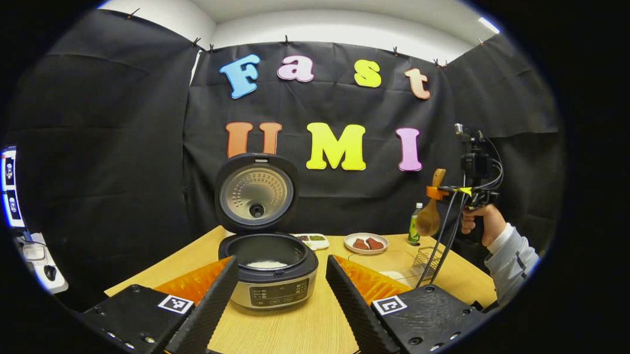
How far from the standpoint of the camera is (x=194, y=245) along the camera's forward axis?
23.13 inches

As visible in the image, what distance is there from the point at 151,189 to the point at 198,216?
1.105ft

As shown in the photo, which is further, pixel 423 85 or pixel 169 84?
pixel 423 85

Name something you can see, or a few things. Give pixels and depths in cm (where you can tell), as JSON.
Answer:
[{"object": "light wooden table", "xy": [291, 329]}, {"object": "round silver-and-black rice cooker", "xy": [270, 276], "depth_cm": 31.2}, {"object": "wooden spoon", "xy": [429, 212]}, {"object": "small wire chopstick holder", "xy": [423, 258]}, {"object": "small white plate", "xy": [366, 243], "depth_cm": 74.7}]

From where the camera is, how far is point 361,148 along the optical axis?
1038 millimetres

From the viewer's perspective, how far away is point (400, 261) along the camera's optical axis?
1.928ft

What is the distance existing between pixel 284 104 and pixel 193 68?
737 mm

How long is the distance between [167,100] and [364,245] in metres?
1.304

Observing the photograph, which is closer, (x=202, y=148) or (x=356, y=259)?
(x=356, y=259)

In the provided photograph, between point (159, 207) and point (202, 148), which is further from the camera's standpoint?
point (202, 148)

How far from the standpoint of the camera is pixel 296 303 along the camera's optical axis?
34.1 centimetres

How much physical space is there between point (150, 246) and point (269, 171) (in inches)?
34.57

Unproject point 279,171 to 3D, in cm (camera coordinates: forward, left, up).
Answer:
(47.3, 9.1, 1.6)

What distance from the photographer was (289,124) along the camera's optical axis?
985 millimetres

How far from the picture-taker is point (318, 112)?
3.317ft

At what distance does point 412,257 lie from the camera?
1.979 ft

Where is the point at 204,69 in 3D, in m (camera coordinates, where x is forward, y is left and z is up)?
(0.894, 0.696, 0.820)

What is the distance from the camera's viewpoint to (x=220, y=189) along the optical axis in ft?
1.371
